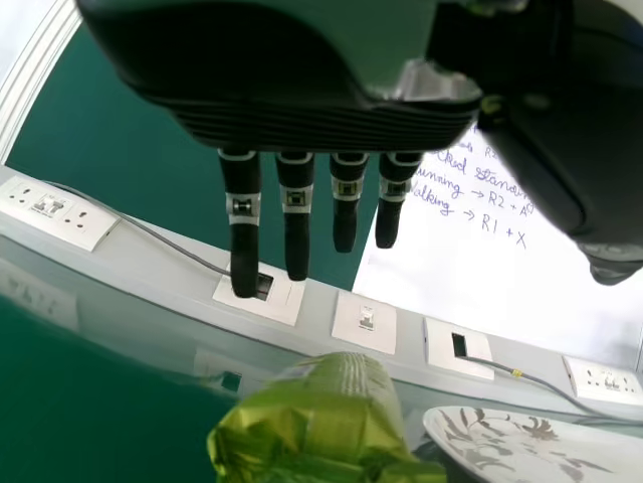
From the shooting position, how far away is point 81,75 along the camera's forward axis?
18.98 inches

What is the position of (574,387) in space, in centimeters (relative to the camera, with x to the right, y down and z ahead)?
(34.5, 22.2, 46.4)

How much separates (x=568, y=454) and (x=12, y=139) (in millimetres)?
712

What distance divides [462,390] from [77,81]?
664 mm

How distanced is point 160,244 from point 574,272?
63.1 centimetres

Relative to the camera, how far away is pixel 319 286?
472 millimetres

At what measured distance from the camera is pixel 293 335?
40.3cm

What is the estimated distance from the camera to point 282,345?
1.313 feet

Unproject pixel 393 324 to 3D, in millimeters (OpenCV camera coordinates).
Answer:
(77, 112, 461)

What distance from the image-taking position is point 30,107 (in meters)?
0.45

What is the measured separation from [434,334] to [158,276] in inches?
13.03

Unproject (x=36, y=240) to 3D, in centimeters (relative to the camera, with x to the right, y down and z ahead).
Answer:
(-32.9, 1.2, 37.0)

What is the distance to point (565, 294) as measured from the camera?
573mm

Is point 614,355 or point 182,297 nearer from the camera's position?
point 182,297

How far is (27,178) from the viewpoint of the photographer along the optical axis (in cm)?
42.7

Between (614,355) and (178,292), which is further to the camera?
(614,355)

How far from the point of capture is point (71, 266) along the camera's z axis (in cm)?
37.4

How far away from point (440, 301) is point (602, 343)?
0.34 m

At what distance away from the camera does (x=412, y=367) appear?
0.42 m

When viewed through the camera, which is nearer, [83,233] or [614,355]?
[83,233]

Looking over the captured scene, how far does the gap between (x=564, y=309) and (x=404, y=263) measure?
0.966 feet
